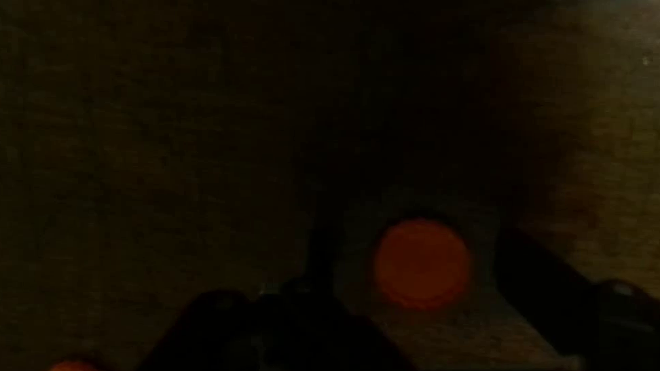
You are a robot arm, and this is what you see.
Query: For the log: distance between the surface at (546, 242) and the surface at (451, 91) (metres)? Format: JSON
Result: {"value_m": 0.059}
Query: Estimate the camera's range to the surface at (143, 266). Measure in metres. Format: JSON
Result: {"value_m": 0.186}
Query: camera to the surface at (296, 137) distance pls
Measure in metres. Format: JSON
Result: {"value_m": 0.158}
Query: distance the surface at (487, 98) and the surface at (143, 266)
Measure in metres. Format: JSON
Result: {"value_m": 0.134}
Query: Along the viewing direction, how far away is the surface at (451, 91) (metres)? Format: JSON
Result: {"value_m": 0.146}
